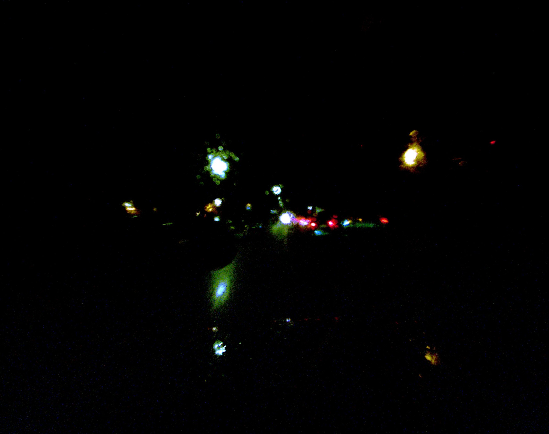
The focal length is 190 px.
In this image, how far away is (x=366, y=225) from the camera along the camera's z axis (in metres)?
22.1

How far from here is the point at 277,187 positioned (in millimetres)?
56314

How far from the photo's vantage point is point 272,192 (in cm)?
5476

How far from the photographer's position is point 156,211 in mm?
58890

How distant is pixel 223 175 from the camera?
5900cm

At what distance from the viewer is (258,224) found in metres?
24.4

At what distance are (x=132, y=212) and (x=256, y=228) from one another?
53968 millimetres

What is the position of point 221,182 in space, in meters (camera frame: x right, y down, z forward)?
(-15.92, -10.72, 56.56)

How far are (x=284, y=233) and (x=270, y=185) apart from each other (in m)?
39.7

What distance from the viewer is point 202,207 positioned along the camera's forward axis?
5742cm

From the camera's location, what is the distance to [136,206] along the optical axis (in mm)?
58748

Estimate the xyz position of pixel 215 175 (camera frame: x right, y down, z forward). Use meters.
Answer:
(-18.26, -13.19, 58.48)

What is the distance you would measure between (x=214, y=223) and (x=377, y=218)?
19.2 m

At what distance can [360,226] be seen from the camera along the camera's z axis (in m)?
22.2

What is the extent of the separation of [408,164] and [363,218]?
1314cm

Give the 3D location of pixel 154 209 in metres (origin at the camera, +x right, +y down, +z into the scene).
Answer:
(-36.90, -3.10, 59.01)
